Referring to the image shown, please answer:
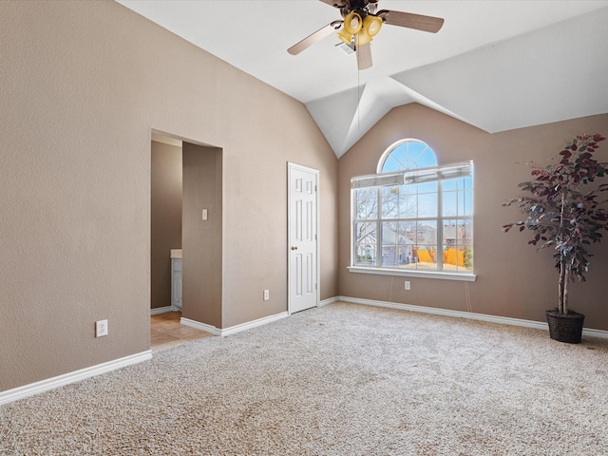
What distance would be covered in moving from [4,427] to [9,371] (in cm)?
43

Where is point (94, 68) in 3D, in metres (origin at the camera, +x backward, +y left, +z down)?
(-2.62, 1.64, -1.25)

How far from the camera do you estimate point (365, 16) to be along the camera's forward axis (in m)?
2.07

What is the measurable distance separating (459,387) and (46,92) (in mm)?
3595

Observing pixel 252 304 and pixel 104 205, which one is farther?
pixel 252 304

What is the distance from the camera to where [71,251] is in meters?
2.48

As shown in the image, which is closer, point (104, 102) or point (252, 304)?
point (104, 102)

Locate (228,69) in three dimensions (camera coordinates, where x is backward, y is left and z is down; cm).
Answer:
(-368, 83, -174)

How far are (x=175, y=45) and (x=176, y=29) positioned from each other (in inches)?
5.1

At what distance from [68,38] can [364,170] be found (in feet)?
12.6

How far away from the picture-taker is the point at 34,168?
2.30 meters

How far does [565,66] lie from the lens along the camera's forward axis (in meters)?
3.24

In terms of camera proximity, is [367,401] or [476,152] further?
[476,152]

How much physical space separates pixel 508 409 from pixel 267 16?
135 inches

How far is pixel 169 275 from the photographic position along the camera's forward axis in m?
4.86

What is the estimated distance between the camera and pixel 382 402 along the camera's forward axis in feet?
7.07

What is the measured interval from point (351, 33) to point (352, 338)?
2.75 m

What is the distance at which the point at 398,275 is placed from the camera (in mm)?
4805

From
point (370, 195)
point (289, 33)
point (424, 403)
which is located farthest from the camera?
point (370, 195)

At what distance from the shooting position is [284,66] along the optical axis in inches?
147

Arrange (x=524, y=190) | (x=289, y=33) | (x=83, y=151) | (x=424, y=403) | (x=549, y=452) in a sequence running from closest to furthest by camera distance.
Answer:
(x=549, y=452)
(x=424, y=403)
(x=83, y=151)
(x=289, y=33)
(x=524, y=190)

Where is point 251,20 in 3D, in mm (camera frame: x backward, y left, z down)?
(-2922, 461, -1816)

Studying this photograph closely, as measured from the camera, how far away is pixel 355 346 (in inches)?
127
